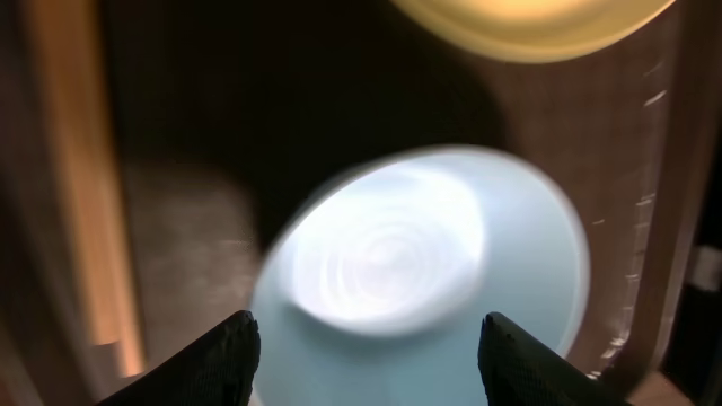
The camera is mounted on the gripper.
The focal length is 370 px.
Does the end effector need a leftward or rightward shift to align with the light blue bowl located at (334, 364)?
Left.

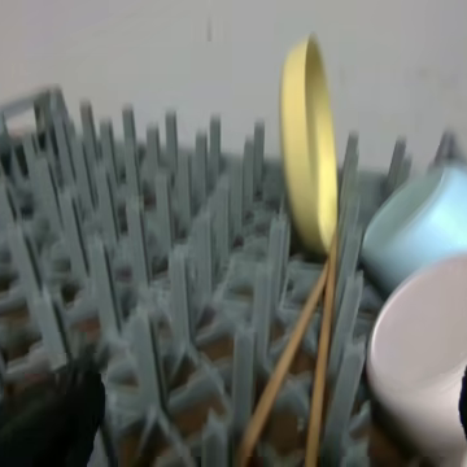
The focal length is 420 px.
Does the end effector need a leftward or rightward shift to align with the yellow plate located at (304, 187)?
Right.

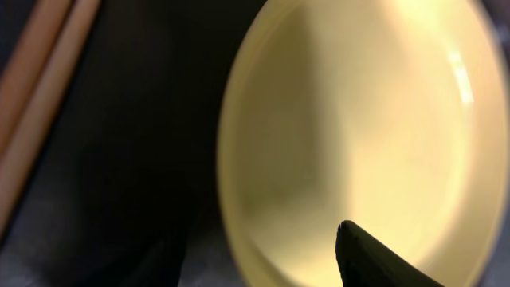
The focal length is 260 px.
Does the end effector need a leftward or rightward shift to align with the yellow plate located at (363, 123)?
Right.

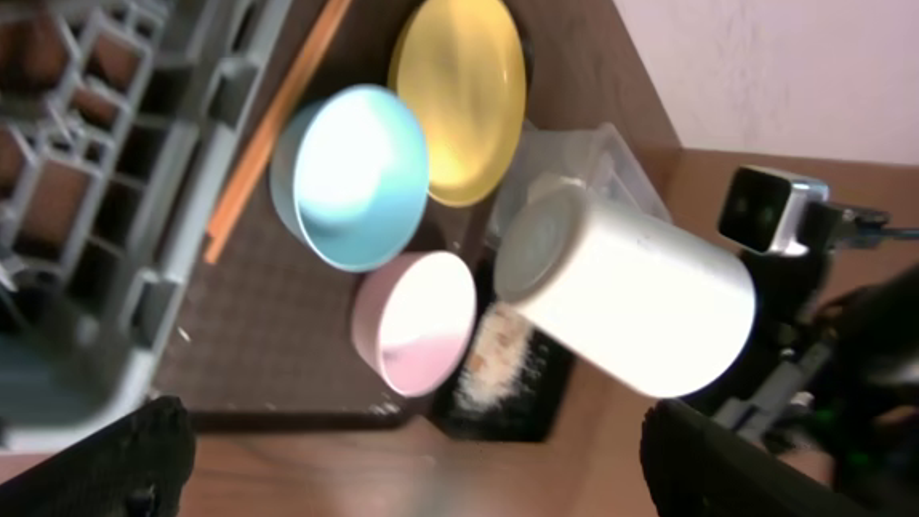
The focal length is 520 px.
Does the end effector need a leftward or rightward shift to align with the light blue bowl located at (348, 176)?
Left.

